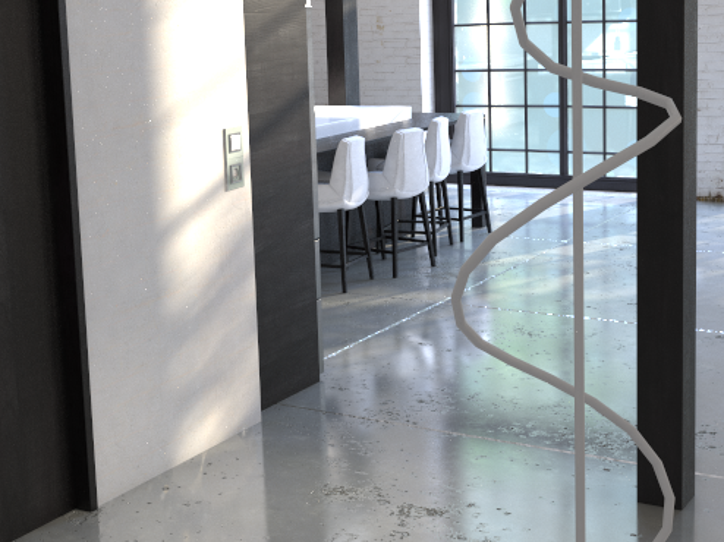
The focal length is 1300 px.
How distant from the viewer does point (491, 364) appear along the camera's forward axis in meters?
6.45

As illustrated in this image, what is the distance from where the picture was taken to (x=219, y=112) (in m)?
5.21

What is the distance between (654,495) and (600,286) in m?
3.42

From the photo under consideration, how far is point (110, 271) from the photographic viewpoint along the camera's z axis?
185 inches

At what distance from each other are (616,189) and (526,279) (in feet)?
11.9

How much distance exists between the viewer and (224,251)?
210 inches

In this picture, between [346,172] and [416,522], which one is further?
[346,172]

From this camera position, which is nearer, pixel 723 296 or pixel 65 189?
pixel 65 189

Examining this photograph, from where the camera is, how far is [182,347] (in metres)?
5.13

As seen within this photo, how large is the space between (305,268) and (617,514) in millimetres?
1999

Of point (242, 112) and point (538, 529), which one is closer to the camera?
point (538, 529)

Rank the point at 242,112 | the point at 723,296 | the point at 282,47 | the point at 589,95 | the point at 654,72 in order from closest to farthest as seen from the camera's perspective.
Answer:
1. the point at 654,72
2. the point at 242,112
3. the point at 282,47
4. the point at 723,296
5. the point at 589,95

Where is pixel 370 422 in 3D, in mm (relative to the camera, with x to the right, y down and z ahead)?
(31, 645, 5623)

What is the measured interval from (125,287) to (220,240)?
615mm

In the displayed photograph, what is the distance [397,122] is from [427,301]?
7.05 feet

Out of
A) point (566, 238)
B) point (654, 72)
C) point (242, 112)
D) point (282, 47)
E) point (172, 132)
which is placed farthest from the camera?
point (566, 238)

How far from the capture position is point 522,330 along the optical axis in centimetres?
706

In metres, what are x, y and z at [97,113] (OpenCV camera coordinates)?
(-0.94, -0.56, 4.56)

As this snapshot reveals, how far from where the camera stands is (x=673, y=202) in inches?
175

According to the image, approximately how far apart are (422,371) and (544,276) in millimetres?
2209

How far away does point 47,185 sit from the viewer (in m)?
4.46

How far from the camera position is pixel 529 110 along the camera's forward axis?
1189 centimetres

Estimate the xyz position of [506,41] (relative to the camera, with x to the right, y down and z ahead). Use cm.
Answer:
(131, -209, 1186)
